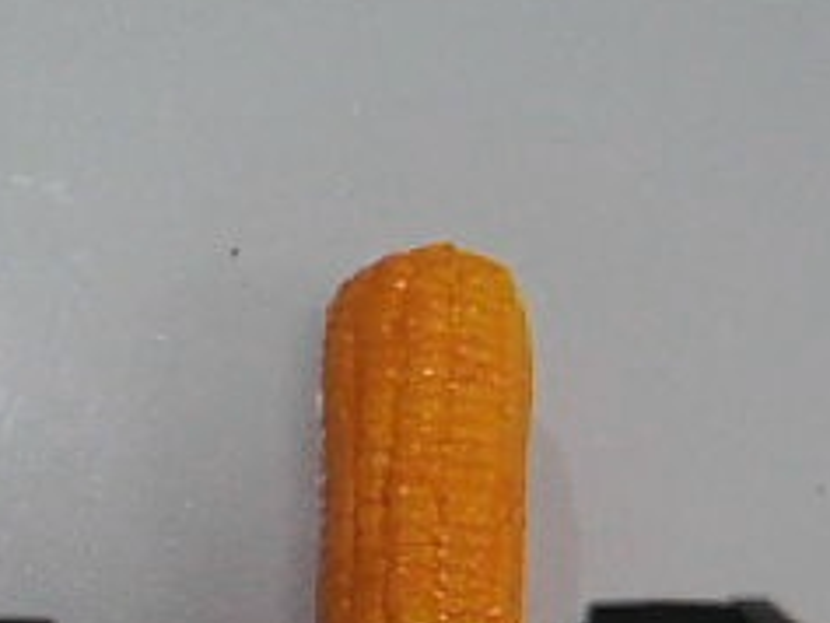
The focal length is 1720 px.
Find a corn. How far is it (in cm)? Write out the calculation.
Position in the image: (425, 365)
Edges: (321, 589), (521, 593)
Size in the image = sqrt((521 - 321)^2 + (593 - 589)^2) = 200 px
Physical size ≈ 3.7 cm
Distance from the camera = focal length * physical size / size in the image = 1720 * 3.7 / 200 = 31.8 cm
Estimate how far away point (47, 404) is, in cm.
38.6
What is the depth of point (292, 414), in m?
0.39
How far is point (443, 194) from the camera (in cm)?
41.8
